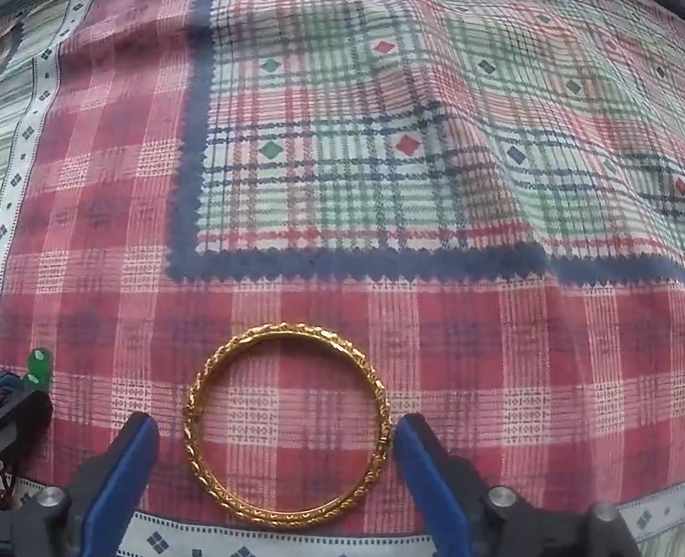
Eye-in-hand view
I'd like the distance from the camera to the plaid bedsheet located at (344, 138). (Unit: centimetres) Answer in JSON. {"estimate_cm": 14.8}
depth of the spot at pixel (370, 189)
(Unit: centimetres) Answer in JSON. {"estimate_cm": 14.1}
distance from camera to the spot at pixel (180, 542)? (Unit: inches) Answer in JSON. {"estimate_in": 4.0}
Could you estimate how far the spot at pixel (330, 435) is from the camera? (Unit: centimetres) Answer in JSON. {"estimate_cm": 11.5}
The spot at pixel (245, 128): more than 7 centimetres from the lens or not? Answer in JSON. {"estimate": true}
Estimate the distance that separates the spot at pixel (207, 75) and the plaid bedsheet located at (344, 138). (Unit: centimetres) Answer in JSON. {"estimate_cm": 7.8}
